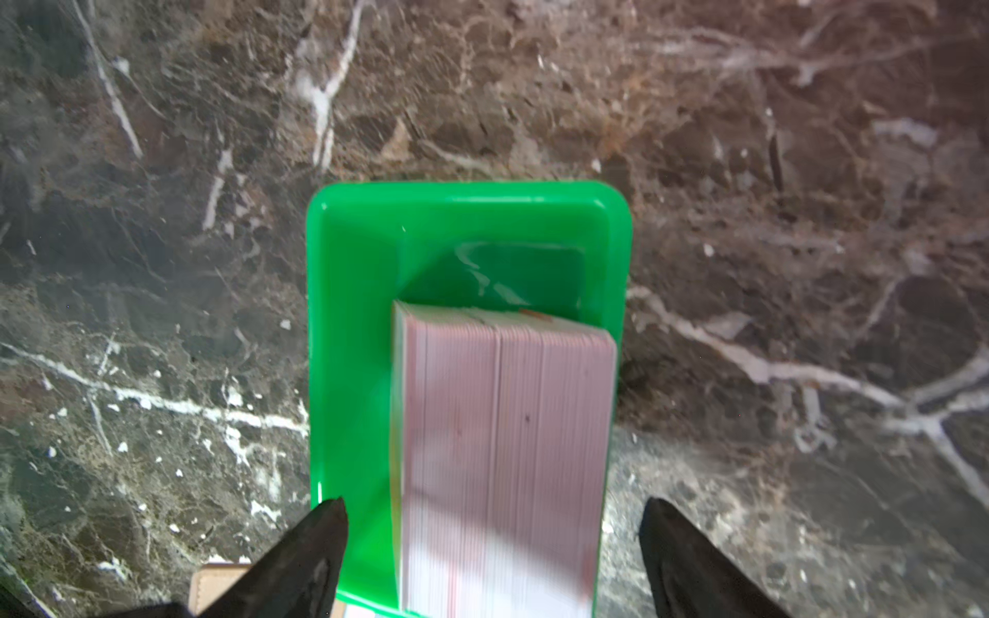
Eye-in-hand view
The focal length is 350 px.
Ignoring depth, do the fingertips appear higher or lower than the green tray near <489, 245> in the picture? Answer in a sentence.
In the picture, the fingertips appear lower than the green tray near <489, 245>.
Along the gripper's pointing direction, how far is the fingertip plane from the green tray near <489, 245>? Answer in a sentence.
The approach depth from the fingertips to the green tray near <489, 245> is about 6.7 cm.
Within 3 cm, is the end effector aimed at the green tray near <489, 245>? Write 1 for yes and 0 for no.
0
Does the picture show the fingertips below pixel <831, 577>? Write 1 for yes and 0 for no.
0.
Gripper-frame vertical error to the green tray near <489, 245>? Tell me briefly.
It's 5.2 cm up in the gripper's frame.
